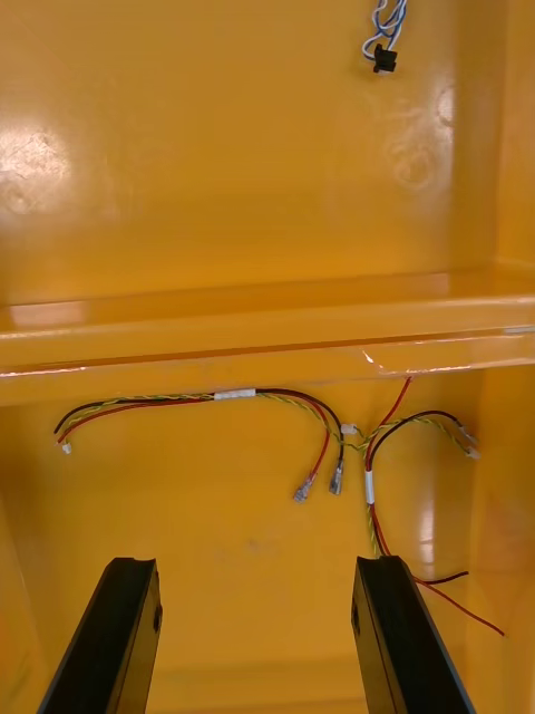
**Question:** Find the depth of the spot at pixel (249, 94).
**Answer:** About 21.9cm

**Question:** Depth to the spot at pixel (264, 170), please.
**Answer:** About 22.8cm

**Question:** The spot at pixel (474, 344) vs the spot at pixel (496, 438), which is nearer the lens?
**Answer:** The spot at pixel (474, 344)

**Question:** Please give distance of the spot at pixel (474, 344) from the spot at pixel (340, 184).
**Answer:** About 10.7cm

